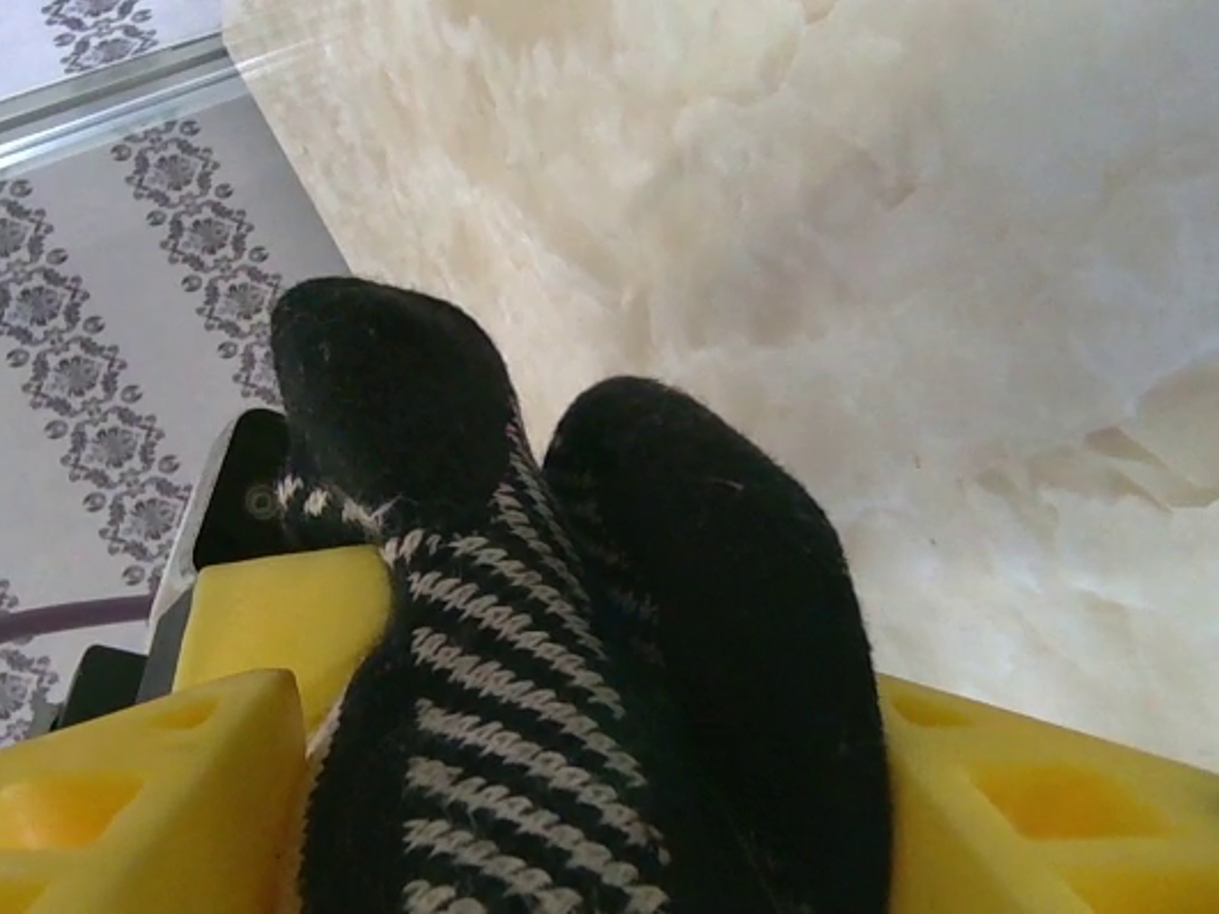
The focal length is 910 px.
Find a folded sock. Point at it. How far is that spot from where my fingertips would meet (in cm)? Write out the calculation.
Where the fingertips would meet: at (555, 714), depth ≈ 9.3 cm
Folded sock: at (664, 572), depth ≈ 9.0 cm
Ahead = object depth - fingertip depth = 9.0 - 9.3 = -0.3 cm
Right of the fingertips ≈ 1.1 cm
Down from the fingertips ≈ -1.5 cm
Total distance = √(ahead² + right² + down²) = √((-0.3)² + 1.1² + (-1.5)²) = 1.9 cm
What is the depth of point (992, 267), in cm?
19.3
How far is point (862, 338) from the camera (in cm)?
23.7
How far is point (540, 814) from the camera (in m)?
0.074
